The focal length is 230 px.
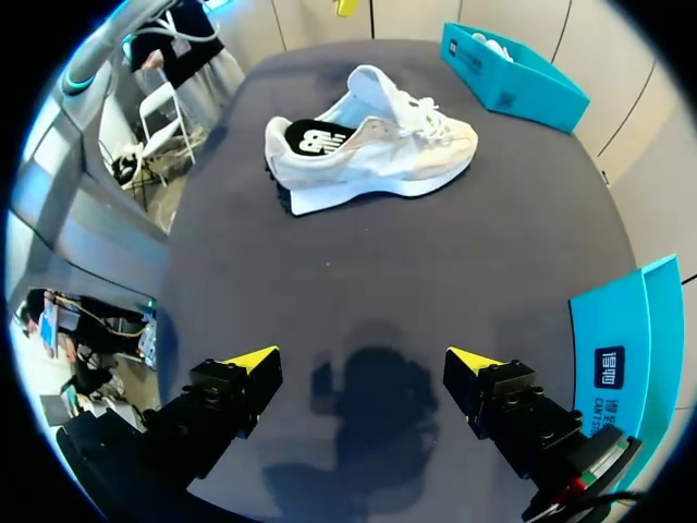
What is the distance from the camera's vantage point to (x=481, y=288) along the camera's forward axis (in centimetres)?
24.8

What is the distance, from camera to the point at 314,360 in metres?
0.235

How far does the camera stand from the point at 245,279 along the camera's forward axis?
269 millimetres

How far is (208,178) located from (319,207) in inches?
10.17

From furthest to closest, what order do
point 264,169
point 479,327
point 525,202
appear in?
point 264,169
point 525,202
point 479,327

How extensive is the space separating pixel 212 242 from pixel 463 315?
14.05 inches

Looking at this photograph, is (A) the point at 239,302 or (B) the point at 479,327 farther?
(A) the point at 239,302

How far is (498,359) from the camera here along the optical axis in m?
0.219

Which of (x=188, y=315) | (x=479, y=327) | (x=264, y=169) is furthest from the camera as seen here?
(x=264, y=169)

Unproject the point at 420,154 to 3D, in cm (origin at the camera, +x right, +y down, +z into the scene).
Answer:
(6.8, -13.5, 24.2)

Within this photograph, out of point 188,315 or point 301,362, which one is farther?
point 188,315

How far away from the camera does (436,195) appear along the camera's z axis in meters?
0.290

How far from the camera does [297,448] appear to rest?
0.658 ft

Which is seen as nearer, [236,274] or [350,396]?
[350,396]

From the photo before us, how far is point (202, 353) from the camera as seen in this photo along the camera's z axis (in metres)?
0.240

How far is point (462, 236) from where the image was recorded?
0.269 meters

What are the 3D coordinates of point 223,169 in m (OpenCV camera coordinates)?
(-0.260, -0.183, 0.339)

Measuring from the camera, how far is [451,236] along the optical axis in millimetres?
270

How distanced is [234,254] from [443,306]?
0.278 meters

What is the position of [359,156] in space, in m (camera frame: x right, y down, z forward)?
(-0.004, -0.116, 0.218)

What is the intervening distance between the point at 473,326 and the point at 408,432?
0.462ft

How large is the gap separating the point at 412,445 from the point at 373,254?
0.231m

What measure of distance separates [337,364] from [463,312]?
15.3cm
